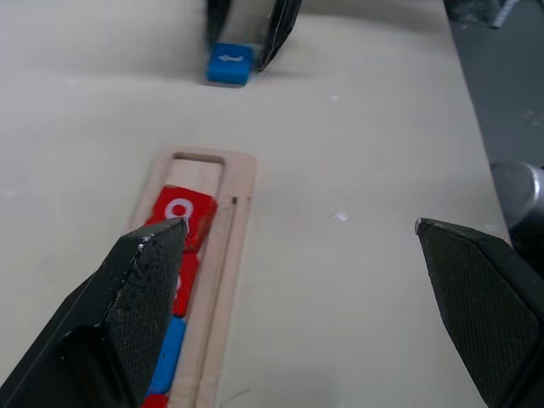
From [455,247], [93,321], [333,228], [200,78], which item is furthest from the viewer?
[200,78]

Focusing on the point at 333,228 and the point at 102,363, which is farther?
the point at 333,228

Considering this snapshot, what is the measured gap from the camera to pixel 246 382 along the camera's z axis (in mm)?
146

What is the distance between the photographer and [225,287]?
0.165 metres

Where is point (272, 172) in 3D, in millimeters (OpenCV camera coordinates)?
(0, -20, 201)

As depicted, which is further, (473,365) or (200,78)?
(200,78)

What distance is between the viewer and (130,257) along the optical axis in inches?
2.69

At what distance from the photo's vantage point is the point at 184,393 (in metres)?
0.141

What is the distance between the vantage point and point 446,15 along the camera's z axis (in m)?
0.299

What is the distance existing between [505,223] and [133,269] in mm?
205

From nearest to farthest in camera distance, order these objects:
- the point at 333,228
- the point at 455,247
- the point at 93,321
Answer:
the point at 93,321 → the point at 455,247 → the point at 333,228

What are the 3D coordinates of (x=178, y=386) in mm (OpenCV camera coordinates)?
(-40, 77, 142)

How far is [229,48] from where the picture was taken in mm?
245

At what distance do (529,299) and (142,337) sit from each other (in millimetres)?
75

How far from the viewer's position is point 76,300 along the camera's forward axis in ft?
0.200

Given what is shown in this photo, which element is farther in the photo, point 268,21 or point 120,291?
point 268,21

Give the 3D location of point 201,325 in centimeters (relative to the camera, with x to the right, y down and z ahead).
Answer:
(-3.3, 5.6, 15.5)

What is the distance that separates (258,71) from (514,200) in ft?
0.870

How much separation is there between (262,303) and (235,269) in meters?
0.021

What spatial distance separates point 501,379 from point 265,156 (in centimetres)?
16.3

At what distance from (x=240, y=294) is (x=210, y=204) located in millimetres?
49

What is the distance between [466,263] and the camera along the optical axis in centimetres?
7.7

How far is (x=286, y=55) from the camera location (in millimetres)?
251
